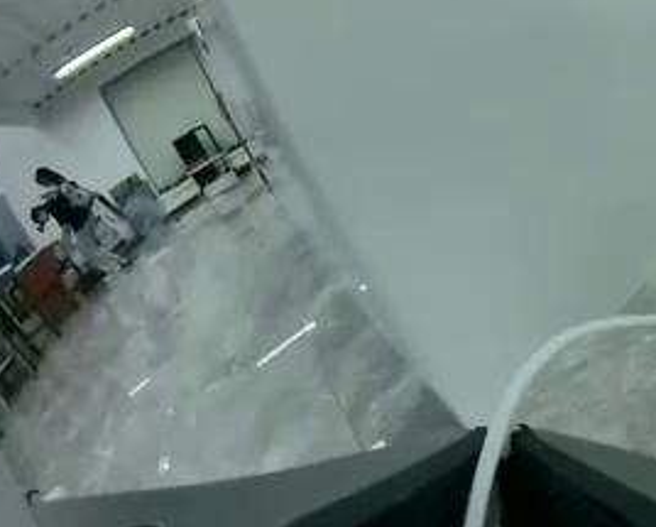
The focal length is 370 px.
**Tell me by how much the spot at pixel (451, 283) is farther from the camera than the mat @ (458, 94).**
5.3 cm

**Which has the larger depth value, the spot at pixel (569, 253) or the spot at pixel (378, 413)?**
the spot at pixel (378, 413)

**How far is the spot at pixel (652, 57) from where the picture was taken?**
29.9 cm

**How far is the spot at pixel (647, 42) from me, looking through this camera?**
29.2 cm

**Estimate the camera's range to the spot at pixel (529, 288).**
35.3 cm

**Estimate how far from the lens the spot at pixel (253, 234) is.**
211.7 cm

